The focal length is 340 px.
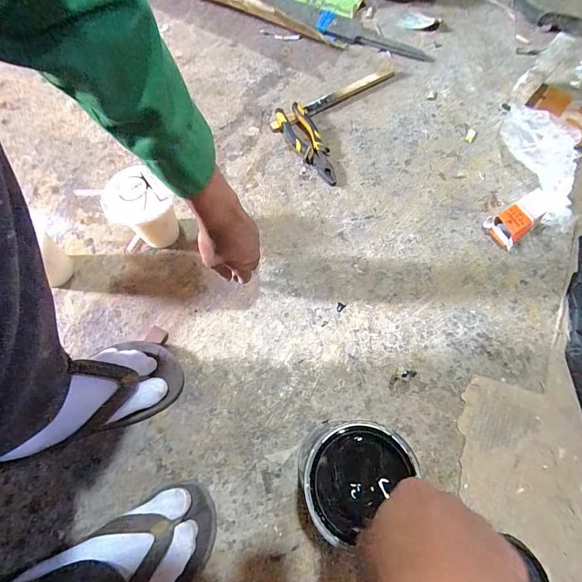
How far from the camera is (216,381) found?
46.9 centimetres

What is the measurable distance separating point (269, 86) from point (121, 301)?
0.502 m

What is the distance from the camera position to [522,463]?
0.442m

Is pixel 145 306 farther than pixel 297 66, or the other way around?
pixel 297 66

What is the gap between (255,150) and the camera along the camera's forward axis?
61.6 cm

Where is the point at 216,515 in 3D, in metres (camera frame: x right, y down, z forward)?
(-0.089, 0.268, 0.412)

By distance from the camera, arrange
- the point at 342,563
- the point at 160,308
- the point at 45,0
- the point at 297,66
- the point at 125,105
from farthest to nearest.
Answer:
the point at 297,66 > the point at 160,308 > the point at 342,563 > the point at 125,105 > the point at 45,0

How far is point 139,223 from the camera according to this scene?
453 mm

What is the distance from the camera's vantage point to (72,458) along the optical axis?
427 mm

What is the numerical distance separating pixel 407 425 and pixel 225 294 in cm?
31.2

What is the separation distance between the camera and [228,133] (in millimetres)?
625

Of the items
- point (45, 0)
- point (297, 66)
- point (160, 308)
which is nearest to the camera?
point (45, 0)

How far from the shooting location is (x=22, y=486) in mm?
413

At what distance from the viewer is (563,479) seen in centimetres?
43.6

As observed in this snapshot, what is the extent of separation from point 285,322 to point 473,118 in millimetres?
559

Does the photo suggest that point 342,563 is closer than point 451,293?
Yes

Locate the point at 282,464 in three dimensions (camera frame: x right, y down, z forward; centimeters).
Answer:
(-1.1, 22.0, 43.5)

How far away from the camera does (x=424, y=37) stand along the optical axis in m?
0.751

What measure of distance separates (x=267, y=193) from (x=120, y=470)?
1.492 feet

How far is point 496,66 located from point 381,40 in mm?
251

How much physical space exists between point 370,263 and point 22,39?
1.505 ft

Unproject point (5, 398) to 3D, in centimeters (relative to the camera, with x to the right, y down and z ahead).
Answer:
(-23.9, 9.0, 28.6)

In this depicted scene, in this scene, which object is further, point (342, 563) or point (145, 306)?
point (145, 306)
